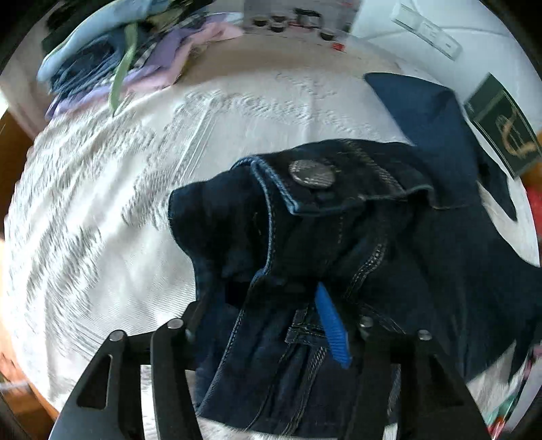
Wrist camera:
Let me know the depth of the spot at [244, 83]. (in inches) Leave out the unit.
9
Say the depth of the spot at [379, 110]. (in inches) Leave out the unit.
10
From this vantage point, how far off is the spot at [138, 115]? (in inches) Leave out the unit.
8
